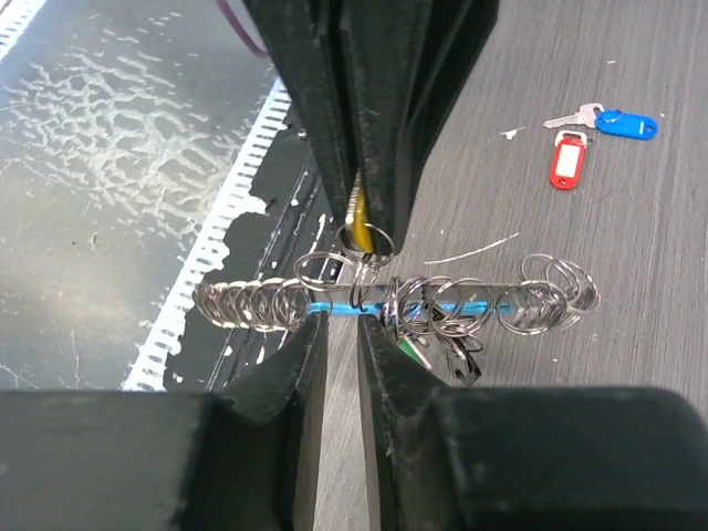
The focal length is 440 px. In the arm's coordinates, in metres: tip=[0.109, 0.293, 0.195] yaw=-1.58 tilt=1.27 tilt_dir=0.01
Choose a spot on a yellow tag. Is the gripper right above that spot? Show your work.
Yellow tag: at (360, 231)
Going straight down, the gripper lands at: (365, 391)
Error right in the image ≈ 0.009 m
Error up in the image ≈ 0.015 m
Image right, in the arm's axes = (cos(yaw), sin(yaw)) = (cos(-1.58), sin(-1.58)) = (-0.009, -1.000)
Image up, in the arm's axes = (-sin(yaw), cos(yaw)) = (1.000, -0.009)
Move = error right × image right + error up × image up = 0.009 × (-0.009, -1.000) + 0.015 × (1.000, -0.009) = (0.015, -0.009) m
New position = tip + move = (0.109, 0.293) + (0.015, -0.009) = (0.124, 0.284) m
Distance to move = √(0.015² + (-0.009)²) = 0.017 m
Lined up (within 0.02 m)? 0.017 < 0.02, so yes
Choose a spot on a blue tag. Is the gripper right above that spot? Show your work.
Blue tag: at (615, 122)
Going straight down, the gripper lands at: (365, 391)
Error right in the image ≈ 0.219 m
Error up in the image ≈ 0.217 m
Image right, in the arm's axes = (cos(yaw), sin(yaw)) = (cos(-1.58), sin(-1.58)) = (-0.009, -1.000)
Image up, in the arm's axes = (-sin(yaw), cos(yaw)) = (1.000, -0.009)
Move = error right × image right + error up × image up = 0.219 × (-0.009, -1.000) + 0.217 × (1.000, -0.009) = (0.215, -0.221) m
New position = tip + move = (0.109, 0.293) + (0.215, -0.221) = (0.324, 0.072) m
Distance to move = √(0.215² + (-0.221)²) = 0.308 m
Lined up (within 0.02 m)? 0.308 ≥ 0.02, so no
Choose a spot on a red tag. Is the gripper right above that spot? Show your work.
Red tag: at (571, 148)
Going straight down, the gripper lands at: (365, 391)
Error right in the image ≈ 0.177 m
Error up in the image ≈ 0.193 m
Image right, in the arm's axes = (cos(yaw), sin(yaw)) = (cos(-1.58), sin(-1.58)) = (-0.009, -1.000)
Image up, in the arm's axes = (-sin(yaw), cos(yaw)) = (1.000, -0.009)
Move = error right × image right + error up × image up = 0.177 × (-0.009, -1.000) + 0.193 × (1.000, -0.009) = (0.191, -0.179) m
New position = tip + move = (0.109, 0.293) + (0.191, -0.179) = (0.300, 0.114) m
Distance to move = √(0.191² + (-0.179)²) = 0.262 m
Lined up (within 0.02 m)? 0.262 ≥ 0.02, so no
